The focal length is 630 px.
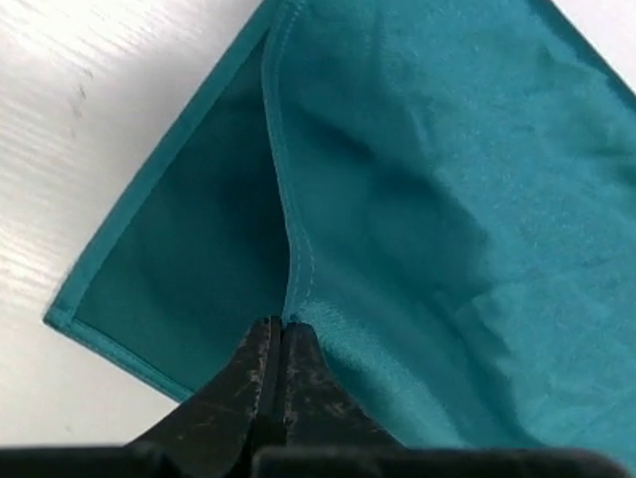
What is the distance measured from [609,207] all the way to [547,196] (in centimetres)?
3.7

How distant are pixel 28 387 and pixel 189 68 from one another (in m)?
0.149

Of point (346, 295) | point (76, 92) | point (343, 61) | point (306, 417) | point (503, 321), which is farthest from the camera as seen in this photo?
point (503, 321)

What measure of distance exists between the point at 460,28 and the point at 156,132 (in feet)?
0.444

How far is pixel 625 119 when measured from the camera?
0.301 meters

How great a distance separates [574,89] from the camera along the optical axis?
0.290 metres

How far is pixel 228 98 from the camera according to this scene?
0.837ft

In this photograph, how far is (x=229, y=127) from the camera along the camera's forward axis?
0.846 ft

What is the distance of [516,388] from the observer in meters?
0.329

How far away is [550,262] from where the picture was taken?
31.6 centimetres

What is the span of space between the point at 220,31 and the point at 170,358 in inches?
5.46

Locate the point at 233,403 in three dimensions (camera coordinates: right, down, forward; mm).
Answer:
(-13, 24, 92)

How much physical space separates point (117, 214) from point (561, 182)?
207mm

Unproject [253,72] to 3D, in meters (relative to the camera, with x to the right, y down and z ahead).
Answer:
(-0.026, -0.067, 0.255)

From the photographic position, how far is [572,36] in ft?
0.937

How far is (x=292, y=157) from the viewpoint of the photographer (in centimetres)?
26.9

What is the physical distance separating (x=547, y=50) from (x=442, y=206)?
0.082 metres

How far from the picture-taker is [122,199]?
0.253 m

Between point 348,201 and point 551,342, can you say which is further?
point 551,342

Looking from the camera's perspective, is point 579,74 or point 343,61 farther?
point 579,74

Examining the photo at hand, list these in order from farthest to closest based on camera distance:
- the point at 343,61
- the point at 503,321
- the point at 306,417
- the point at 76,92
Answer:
the point at 503,321 → the point at 343,61 → the point at 76,92 → the point at 306,417

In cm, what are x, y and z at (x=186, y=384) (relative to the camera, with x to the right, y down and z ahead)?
(-5.9, 6.5, 27.8)

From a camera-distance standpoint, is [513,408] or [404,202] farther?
[513,408]
